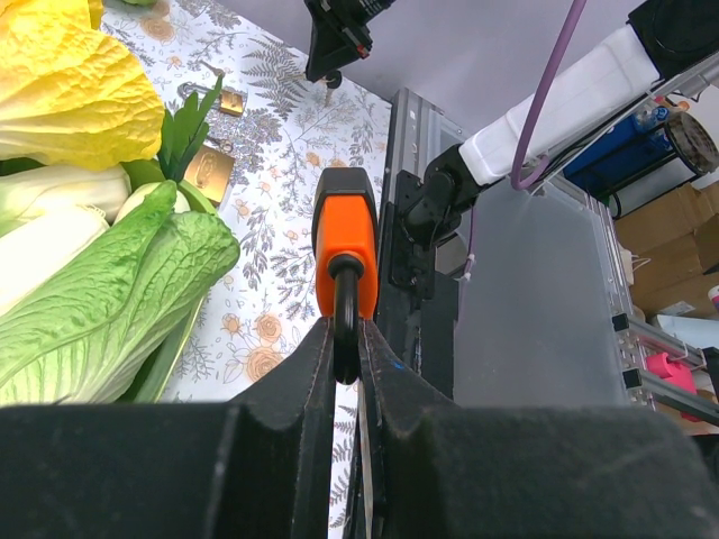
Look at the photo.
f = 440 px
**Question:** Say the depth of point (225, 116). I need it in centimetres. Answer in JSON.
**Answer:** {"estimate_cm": 54.0}

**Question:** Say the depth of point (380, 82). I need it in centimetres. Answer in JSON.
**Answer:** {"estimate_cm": 75.2}

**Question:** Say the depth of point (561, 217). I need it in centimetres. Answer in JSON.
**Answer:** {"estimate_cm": 86.7}

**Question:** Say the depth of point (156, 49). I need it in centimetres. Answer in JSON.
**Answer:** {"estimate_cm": 52.8}

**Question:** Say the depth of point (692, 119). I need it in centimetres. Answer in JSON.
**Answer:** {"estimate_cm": 206.7}

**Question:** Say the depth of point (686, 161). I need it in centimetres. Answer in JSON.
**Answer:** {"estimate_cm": 197.2}

